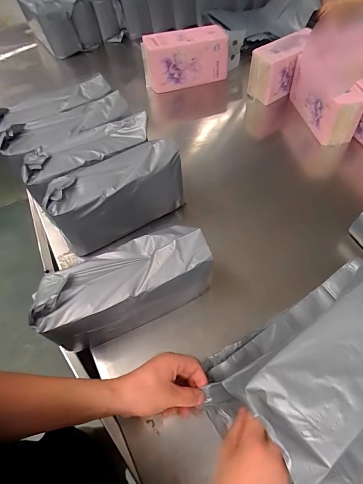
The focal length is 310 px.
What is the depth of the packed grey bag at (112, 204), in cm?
60.3
